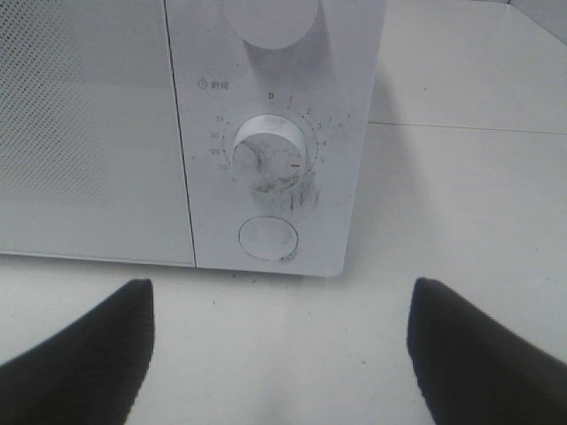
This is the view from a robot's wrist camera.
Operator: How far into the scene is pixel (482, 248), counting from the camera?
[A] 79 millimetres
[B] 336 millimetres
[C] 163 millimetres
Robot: B
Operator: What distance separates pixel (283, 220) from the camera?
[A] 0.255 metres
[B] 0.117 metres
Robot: A
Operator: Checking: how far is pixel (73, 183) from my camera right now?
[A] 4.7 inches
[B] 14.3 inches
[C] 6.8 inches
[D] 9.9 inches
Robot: D
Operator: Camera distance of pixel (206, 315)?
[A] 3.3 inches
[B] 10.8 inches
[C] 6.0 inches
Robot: B
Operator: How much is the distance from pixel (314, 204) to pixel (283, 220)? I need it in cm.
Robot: 2.1 centimetres.
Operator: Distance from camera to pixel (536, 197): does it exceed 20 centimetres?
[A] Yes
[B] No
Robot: A
